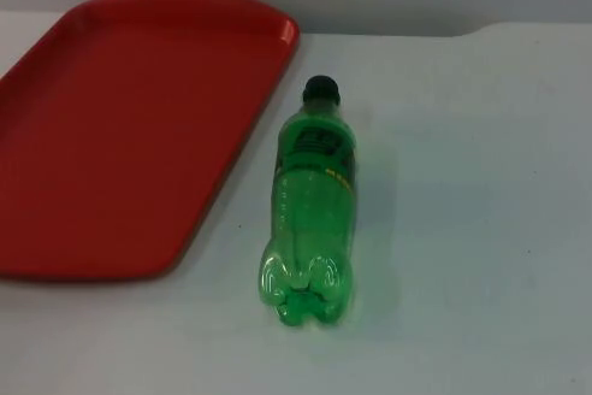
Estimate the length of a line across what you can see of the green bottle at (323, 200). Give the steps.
Real size ≈ 5.8 cm
Opposite edges: (272, 198), (355, 202)
Apparent size = √((355 − 272)² + (202 − 198)²) = 83 px
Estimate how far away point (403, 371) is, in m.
0.467
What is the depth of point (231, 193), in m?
0.591
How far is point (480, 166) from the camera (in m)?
0.592
